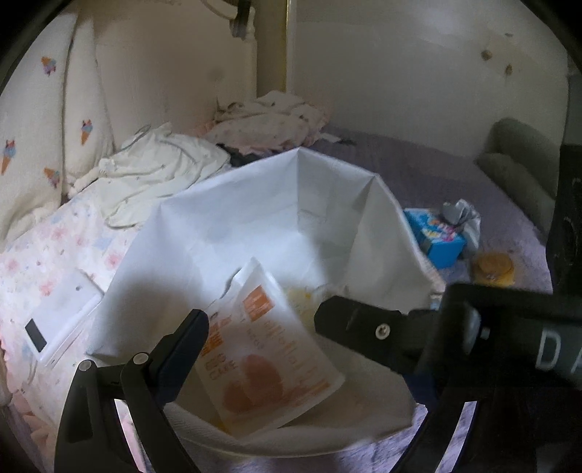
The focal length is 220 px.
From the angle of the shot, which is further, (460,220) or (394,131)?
(394,131)

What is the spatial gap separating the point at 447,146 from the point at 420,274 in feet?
3.855

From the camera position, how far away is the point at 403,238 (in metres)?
0.198

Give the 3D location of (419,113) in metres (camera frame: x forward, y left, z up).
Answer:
(0.851, -0.643, 0.687)

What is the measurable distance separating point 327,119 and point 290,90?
24.9 centimetres

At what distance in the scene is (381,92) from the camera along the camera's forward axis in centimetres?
84.9

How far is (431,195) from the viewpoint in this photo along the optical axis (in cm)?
54.4

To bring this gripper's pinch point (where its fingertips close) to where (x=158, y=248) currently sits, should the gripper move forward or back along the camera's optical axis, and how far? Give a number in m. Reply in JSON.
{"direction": "forward", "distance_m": 0.067}

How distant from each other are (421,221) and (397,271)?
172 millimetres

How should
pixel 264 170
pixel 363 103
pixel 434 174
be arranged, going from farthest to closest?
pixel 363 103 → pixel 434 174 → pixel 264 170

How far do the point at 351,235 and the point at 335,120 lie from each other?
0.970 metres

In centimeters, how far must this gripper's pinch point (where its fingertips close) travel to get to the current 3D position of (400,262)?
13.1

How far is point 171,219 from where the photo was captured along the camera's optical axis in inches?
8.42

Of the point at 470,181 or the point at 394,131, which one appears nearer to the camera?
the point at 470,181

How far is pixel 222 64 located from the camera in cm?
63.5

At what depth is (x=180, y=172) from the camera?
14.34 inches

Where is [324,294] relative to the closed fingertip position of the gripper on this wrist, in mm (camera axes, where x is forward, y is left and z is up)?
(174, -44, -28)

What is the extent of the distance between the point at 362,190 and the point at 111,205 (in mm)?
403

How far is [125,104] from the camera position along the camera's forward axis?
0.344 meters

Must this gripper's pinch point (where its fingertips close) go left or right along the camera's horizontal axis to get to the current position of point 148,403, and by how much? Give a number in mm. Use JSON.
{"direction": "left", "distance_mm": 42}

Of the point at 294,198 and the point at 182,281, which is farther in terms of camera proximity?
the point at 294,198

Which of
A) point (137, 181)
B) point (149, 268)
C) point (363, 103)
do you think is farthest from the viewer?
point (363, 103)

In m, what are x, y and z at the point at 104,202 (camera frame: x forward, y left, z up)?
(0.290, 0.336, 0.083)

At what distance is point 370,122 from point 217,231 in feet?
3.515

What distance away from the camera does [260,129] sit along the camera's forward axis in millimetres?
634

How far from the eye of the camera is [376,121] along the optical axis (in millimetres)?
965

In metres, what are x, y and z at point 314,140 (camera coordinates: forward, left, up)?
(0.792, -0.083, 0.415)
